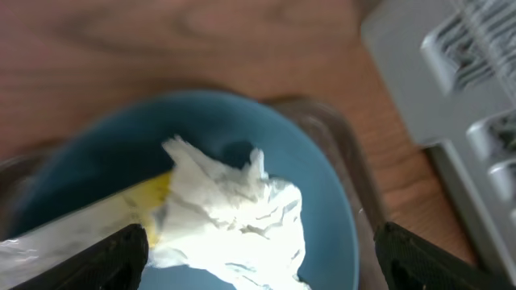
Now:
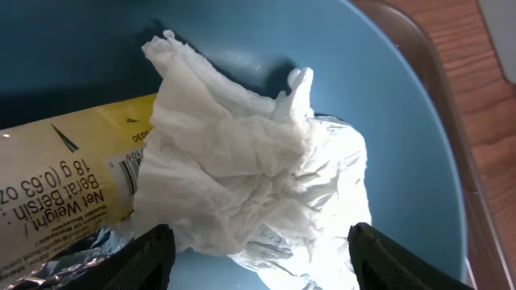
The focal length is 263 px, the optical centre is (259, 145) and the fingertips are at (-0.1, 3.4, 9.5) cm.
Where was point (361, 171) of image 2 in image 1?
[298, 212]
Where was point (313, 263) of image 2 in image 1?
[270, 275]
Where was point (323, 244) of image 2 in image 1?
[276, 263]
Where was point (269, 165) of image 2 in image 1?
[238, 210]
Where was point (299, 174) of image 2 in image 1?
[259, 216]
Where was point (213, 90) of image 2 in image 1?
[203, 167]
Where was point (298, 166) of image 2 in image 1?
[257, 210]
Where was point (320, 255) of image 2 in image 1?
[274, 270]
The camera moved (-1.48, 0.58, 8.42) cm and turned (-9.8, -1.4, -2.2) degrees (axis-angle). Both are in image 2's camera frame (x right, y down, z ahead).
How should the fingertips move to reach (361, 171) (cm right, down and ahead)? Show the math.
Match in image 1: (298, 212)
Lens distortion: small
Without the rotation = (298, 212) rotated by (9.8, 1.4, 2.2) degrees = (302, 167)
Disparity in x = 302 - 361 = -59 px
Pixels from centre = 302 - 259 = 43 px
Depth = (focal length * move right - pixels from centre * move ahead) / disparity = (263 * (-1.48) - 43 * 8.42) / (-59) = (-389.24 - 362.06) / (-59) = -751.3 / (-59) = 12.7 cm
Right of the camera = (x - centre x) * depth / focal length = (361 - 259) * 12.7 / 263 = 4.9 cm
Down from the camera = (y - centre y) * depth / focal length = (171 - 145) * 12.7 / 263 = 1.3 cm
From the fingertips = (right, down, depth) - fingertips = (4.9, 1.3, 12.7) - (-0.1, 3.4, 9.5) = (5.0, -2.1, 3.2) cm
Between the fingers? no
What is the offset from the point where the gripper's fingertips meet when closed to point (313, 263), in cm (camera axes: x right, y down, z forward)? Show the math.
Match in image 1: (270, 275)
Lens distortion: small
Without the rotation = (270, 275) rotated by (9.8, 1.4, 2.2) degrees = (272, 223)
Disparity in x = 272 - 313 = -41 px
Pixels from centre = 272 - 259 = 13 px
Depth = (focal length * move right - pixels from centre * move ahead) / disparity = (263 * (-1.48) - 13 * 8.42) / (-41) = (-389.24 - 109.46) / (-41) = -498.7 / (-41) = 12.2 cm
Right of the camera = (x - centre x) * depth / focal length = (313 - 259) * 12.2 / 263 = 2.5 cm
Down from the camera = (y - centre y) * depth / focal length = (263 - 145) * 12.2 / 263 = 5.5 cm
From the fingertips = (right, down, depth) - fingertips = (2.5, 5.5, 12.2) - (-0.1, 3.4, 9.5) = (2.6, 2.1, 2.7) cm
Between the fingers? no
